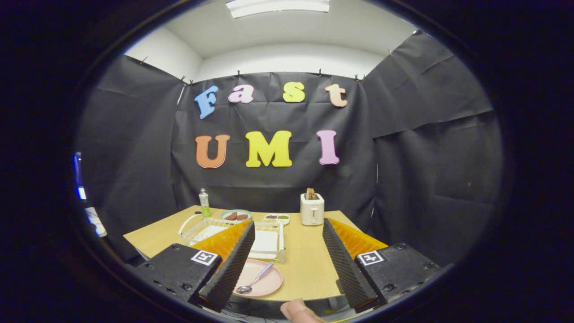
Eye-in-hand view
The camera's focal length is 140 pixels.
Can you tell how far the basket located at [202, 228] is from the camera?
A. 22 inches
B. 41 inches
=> A. 22 inches
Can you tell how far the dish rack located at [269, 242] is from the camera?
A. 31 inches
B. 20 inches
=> B. 20 inches
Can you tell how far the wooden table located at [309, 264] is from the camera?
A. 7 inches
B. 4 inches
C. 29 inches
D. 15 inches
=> D. 15 inches
